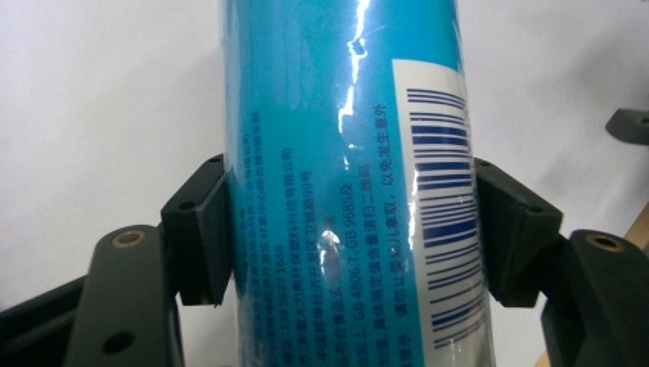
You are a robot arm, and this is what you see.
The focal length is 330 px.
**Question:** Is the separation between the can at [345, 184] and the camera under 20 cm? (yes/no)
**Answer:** yes

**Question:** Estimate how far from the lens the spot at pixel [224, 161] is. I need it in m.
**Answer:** 0.094 m

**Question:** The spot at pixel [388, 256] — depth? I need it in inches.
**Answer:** 2.6 in

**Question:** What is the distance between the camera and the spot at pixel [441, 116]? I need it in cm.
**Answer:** 7.5 cm

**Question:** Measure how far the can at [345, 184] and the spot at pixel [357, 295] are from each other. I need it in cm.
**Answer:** 2.2 cm

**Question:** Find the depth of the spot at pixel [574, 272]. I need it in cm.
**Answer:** 6.4 cm

